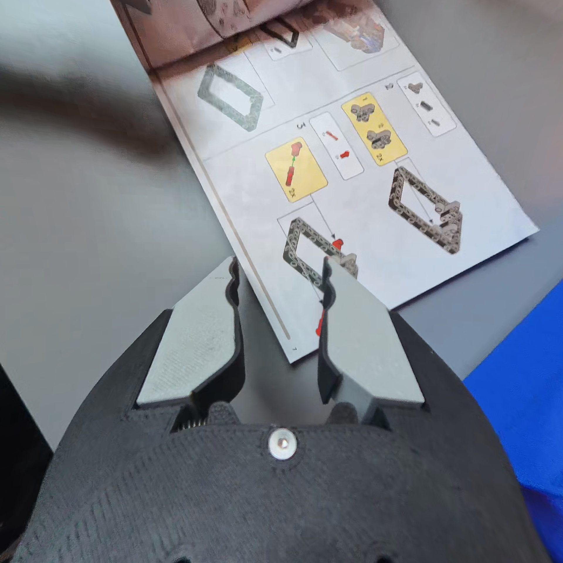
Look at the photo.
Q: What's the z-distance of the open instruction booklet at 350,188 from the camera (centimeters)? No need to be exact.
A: about 17 cm
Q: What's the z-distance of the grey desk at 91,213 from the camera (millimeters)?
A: about 174 mm
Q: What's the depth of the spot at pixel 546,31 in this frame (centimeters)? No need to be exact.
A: about 20 cm
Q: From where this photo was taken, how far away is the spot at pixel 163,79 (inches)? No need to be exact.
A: about 7 in
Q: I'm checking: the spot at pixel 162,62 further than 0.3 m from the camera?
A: no
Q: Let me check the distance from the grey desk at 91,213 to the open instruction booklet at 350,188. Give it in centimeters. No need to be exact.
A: about 19 cm
